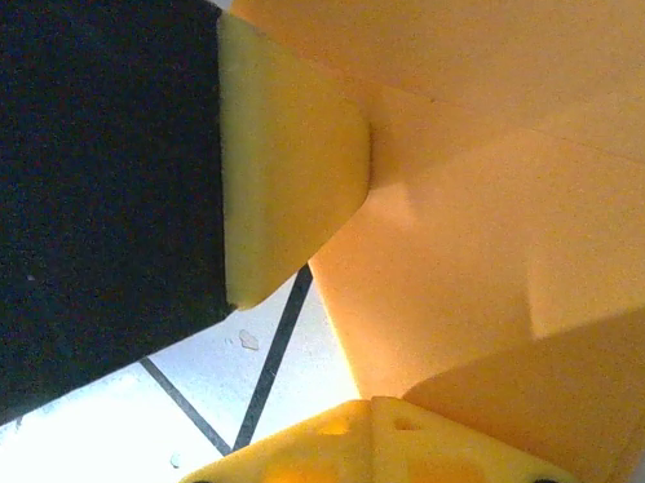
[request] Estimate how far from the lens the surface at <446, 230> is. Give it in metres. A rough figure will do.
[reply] The surface at <446, 230> sits about 0.08 metres away.
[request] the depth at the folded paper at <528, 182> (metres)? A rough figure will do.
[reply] Maybe 0.07 metres.
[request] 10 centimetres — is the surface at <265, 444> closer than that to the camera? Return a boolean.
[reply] true
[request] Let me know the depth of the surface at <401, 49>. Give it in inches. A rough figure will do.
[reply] About 3 inches from the camera.
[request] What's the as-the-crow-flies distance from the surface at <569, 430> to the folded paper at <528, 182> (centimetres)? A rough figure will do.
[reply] Roughly 4 centimetres in a straight line.
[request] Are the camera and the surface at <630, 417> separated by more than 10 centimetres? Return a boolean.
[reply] false
